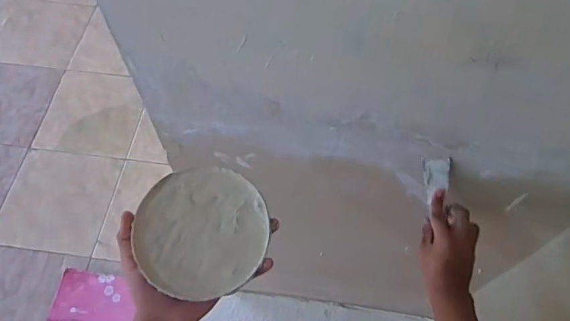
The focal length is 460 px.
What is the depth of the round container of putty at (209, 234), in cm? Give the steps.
Edges: (130, 234), (271, 234)
True span ≈ 15.8 cm
Apparent span = 271 - 130 = 141 px
Distance = focal length · true span / apparent span = 460 · 15.8 / 141 = 51.5 cm
